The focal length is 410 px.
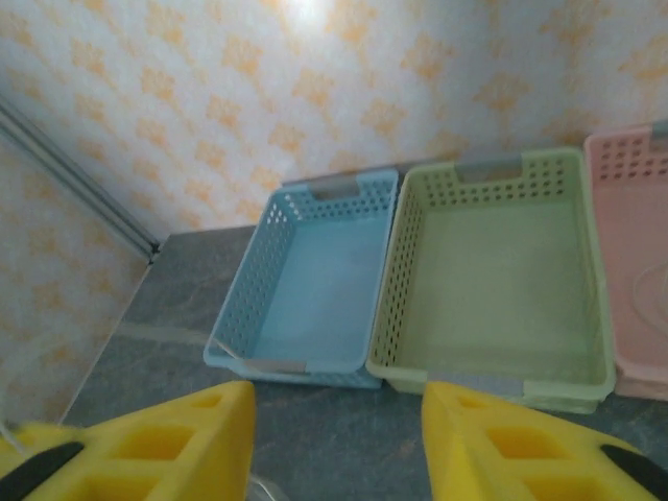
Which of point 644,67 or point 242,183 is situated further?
point 242,183

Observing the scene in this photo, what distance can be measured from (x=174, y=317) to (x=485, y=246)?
0.497m

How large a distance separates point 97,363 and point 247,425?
718 mm

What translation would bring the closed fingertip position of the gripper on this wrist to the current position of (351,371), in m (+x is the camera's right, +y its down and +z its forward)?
(0.012, 0.086, 0.304)

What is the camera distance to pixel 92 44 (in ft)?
1.719

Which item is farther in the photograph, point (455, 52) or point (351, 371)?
point (455, 52)

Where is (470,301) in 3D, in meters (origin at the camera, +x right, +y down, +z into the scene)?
(0.158, 0.064, 0.487)

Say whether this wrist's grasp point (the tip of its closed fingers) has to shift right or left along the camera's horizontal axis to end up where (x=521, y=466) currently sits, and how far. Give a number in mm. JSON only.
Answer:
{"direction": "right", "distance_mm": 26}

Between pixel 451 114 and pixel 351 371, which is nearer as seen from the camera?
pixel 351 371

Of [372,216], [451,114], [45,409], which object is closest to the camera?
[451,114]

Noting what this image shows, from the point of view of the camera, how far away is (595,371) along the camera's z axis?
0.363m

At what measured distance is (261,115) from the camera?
1.834 feet

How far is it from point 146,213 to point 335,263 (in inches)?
17.03

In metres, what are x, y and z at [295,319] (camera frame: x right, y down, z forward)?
(-0.059, 0.101, 0.570)

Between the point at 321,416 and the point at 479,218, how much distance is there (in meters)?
0.329

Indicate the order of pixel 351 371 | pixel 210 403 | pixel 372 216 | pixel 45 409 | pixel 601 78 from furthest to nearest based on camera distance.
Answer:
pixel 45 409 > pixel 372 216 > pixel 601 78 > pixel 351 371 > pixel 210 403

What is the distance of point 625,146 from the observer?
1.528ft

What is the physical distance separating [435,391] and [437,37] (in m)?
0.437

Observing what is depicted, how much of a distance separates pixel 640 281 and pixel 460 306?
186 millimetres

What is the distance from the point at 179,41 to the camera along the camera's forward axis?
0.496 metres

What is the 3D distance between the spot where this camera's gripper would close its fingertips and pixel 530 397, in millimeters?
330

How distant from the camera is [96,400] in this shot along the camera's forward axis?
0.623 meters

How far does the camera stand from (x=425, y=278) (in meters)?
0.531

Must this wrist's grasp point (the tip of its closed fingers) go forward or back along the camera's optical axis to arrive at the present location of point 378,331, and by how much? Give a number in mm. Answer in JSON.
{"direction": "forward", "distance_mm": 330}

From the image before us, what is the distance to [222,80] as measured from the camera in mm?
528

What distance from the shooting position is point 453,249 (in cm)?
54.2

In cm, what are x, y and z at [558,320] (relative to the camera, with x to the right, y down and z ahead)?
(23.5, 7.9, 43.2)
